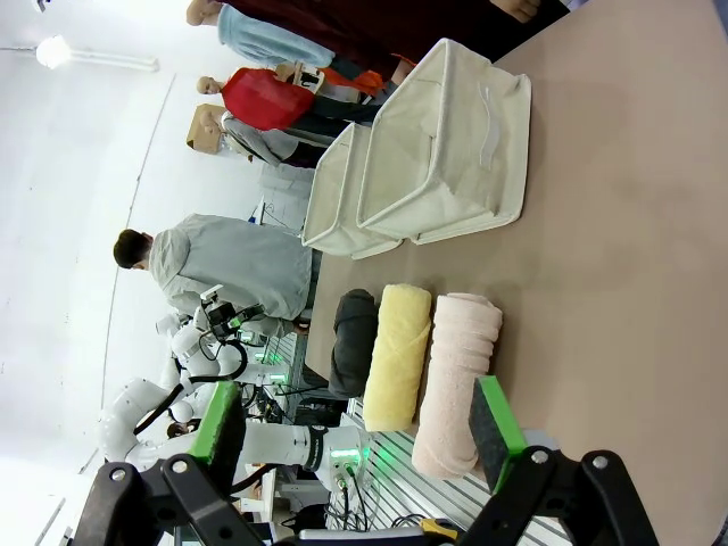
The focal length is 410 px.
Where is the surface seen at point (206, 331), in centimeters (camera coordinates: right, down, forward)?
(-46.7, 15.1, 115.3)

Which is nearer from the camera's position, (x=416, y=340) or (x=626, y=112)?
(x=626, y=112)

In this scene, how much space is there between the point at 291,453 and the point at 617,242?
94.6 centimetres

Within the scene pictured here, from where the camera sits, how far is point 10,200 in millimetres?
3591

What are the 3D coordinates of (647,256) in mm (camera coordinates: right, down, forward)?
(249, -21, 304)

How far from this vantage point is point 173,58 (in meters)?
4.103

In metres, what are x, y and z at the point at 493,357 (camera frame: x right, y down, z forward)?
(0.155, 0.094, 0.479)

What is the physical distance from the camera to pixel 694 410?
233mm

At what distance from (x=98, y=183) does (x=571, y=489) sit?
532.9 centimetres

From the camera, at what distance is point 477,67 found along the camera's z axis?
45.7 cm

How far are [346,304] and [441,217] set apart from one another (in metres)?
0.341

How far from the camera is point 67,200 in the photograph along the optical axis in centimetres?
396.7

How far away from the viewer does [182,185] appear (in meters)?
4.600

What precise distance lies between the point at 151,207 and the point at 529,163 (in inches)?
192.69

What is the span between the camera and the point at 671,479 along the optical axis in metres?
0.232

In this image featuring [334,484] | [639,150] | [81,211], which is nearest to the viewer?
[639,150]

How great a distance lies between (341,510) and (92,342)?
14.385ft

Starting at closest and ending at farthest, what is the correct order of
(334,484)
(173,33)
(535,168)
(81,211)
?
(535,168) → (334,484) → (173,33) → (81,211)

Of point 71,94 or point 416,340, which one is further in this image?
point 71,94

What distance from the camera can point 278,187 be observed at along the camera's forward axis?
5.042 metres

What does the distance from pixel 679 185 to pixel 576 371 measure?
20.0cm

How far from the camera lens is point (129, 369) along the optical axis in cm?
431.7
